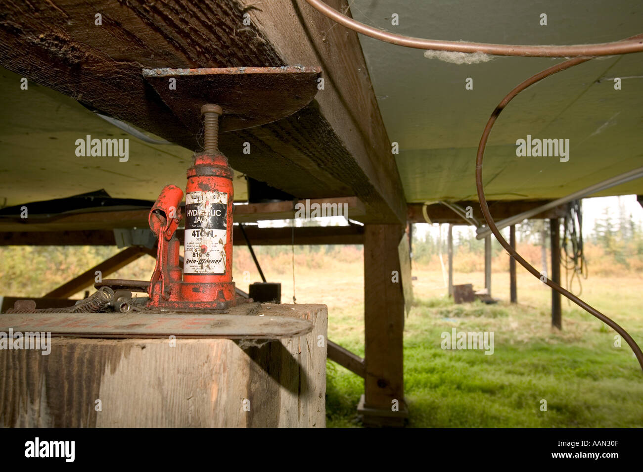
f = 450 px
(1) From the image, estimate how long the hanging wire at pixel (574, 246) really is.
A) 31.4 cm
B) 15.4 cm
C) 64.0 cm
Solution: C
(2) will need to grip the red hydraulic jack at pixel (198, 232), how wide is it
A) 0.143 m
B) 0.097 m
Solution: B
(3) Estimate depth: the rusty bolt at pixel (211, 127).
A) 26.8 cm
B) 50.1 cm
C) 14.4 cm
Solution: B
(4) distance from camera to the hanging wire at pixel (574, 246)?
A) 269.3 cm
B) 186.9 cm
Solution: A
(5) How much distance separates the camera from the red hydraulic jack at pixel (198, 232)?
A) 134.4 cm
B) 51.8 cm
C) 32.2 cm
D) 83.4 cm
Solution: B
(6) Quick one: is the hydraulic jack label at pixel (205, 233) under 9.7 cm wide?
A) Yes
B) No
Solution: A
